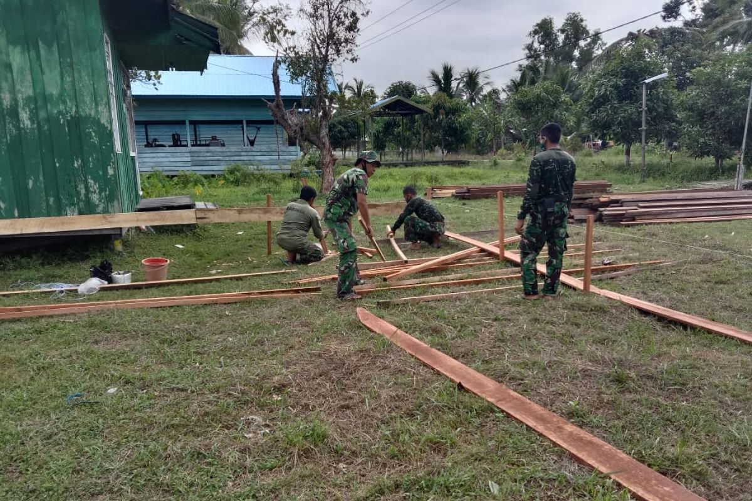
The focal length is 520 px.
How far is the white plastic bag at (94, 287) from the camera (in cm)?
622.7
